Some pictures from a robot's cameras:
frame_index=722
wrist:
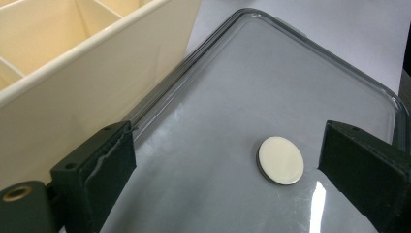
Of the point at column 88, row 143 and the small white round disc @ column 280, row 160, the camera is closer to the point at column 88, row 143.
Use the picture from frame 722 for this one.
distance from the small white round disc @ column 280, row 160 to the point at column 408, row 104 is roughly 0.196 meters
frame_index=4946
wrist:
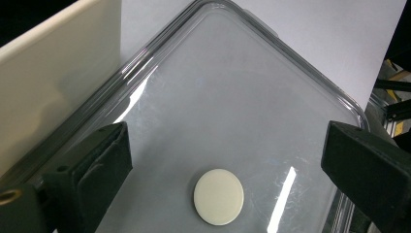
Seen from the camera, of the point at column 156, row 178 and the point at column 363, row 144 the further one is the point at column 156, row 178.
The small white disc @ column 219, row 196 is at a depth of 0.138 meters.
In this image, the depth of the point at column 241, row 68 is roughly 0.179 meters.
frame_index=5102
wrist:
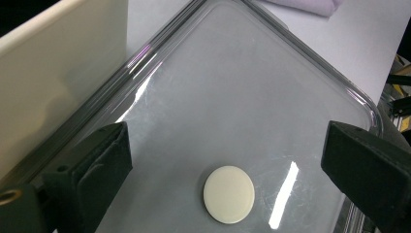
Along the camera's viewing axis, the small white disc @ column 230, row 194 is 0.135 meters out.
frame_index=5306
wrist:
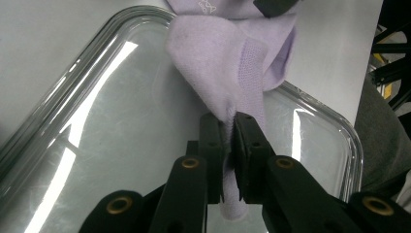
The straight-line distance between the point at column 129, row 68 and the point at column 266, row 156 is 0.098 meters.
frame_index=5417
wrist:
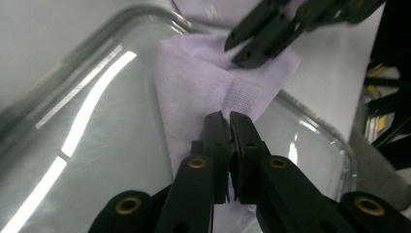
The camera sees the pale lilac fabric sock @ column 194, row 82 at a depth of 0.109 meters.
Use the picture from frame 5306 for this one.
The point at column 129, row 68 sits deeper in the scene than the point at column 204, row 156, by 0.055 meters.
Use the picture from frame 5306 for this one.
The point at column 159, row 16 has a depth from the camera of 0.141 meters.
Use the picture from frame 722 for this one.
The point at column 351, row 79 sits 0.220 meters from the camera.
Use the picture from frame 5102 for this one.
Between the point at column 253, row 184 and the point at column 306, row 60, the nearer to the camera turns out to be the point at column 253, row 184.
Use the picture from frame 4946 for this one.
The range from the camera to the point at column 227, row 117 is 0.162 meters.
